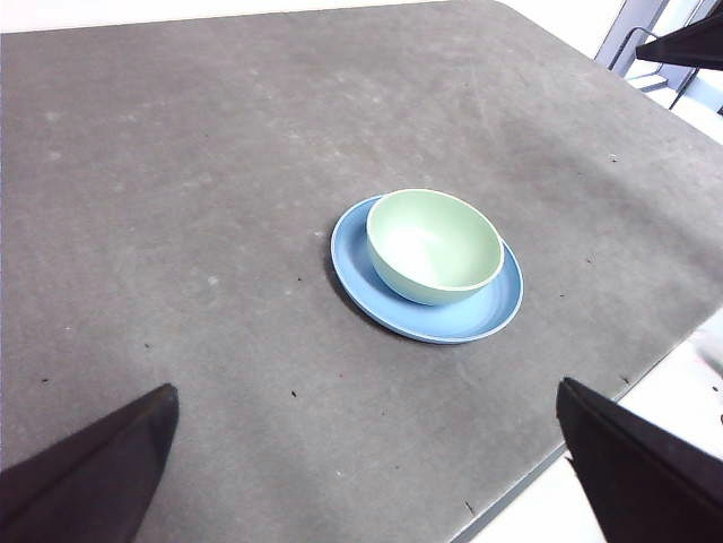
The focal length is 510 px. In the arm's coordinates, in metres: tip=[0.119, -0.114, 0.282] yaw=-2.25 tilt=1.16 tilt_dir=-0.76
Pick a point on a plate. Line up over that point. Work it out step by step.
Plate: at (495, 307)
Going straight down, the gripper lands: below the picture
Error right in the picture ≈ 0.172 m
Error up in the picture ≈ 0.273 m
Picture right, in the arm's axes = (cos(yaw), sin(yaw)) = (cos(-2.25), sin(-2.25)) = (-0.628, -0.778)
Picture up, in the arm's axes = (-sin(yaw), cos(yaw)) = (0.778, -0.628)
Move = error right × picture right + error up × picture up = 0.172 × (-0.628, -0.778) + 0.273 × (0.778, -0.628) = (0.104, -0.305) m
Goal = tip + move = (0.119, -0.114) + (0.104, -0.305) = (0.223, -0.419) m
Distance to move = √(0.104² + (-0.305)²) = 0.322 m
Lined up to begin with (within 0.02 m)? 0.322 ≥ 0.02, so no
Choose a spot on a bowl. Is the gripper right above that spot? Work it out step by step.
Bowl: at (435, 243)
Going straight down, the gripper lands: below the picture
Error right in the picture ≈ 0.115 m
Error up in the picture ≈ 0.346 m
Picture right, in the arm's axes = (cos(yaw), sin(yaw)) = (cos(-2.25), sin(-2.25)) = (-0.628, -0.778)
Picture up, in the arm's axes = (-sin(yaw), cos(yaw)) = (0.778, -0.628)
Move = error right × picture right + error up × picture up = 0.115 × (-0.628, -0.778) + 0.346 × (0.778, -0.628) = (0.197, -0.307) m
Goal = tip + move = (0.119, -0.114) + (0.197, -0.307) = (0.316, -0.421) m
Distance to move = √(0.197² + (-0.307)²) = 0.365 m
Lined up (within 0.02 m)? 0.365 ≥ 0.02, so no
